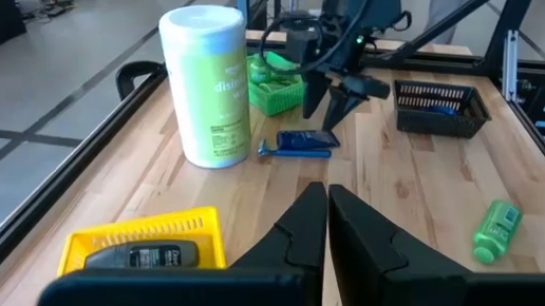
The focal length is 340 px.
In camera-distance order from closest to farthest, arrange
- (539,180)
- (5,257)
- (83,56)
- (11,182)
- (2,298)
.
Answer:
(2,298)
(5,257)
(539,180)
(11,182)
(83,56)

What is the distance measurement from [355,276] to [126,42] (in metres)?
3.579

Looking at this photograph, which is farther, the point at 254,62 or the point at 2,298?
the point at 254,62

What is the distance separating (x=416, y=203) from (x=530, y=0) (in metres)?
0.527

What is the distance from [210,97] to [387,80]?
0.464m

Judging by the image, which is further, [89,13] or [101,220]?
[89,13]

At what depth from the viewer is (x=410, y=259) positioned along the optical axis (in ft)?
0.198

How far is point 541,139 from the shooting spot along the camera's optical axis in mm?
576

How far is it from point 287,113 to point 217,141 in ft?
0.656

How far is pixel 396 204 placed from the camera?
1.545 feet

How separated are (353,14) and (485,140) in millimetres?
370

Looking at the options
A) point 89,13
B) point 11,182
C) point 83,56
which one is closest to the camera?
point 11,182

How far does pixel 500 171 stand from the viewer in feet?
1.695

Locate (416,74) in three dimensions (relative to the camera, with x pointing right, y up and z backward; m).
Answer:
(0.340, 0.185, -0.781)

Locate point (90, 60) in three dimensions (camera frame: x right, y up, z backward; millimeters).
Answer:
(-1510, 769, -2911)

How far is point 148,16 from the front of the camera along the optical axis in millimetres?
3737

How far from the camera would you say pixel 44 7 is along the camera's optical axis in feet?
12.760

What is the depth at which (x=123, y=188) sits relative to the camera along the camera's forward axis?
0.501m

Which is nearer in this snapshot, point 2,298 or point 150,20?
point 2,298

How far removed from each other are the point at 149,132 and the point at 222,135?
0.183 m

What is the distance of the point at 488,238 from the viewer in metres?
0.392

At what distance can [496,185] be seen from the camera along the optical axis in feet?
1.621

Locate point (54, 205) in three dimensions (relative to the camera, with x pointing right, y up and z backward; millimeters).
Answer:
(-293, -70, -478)
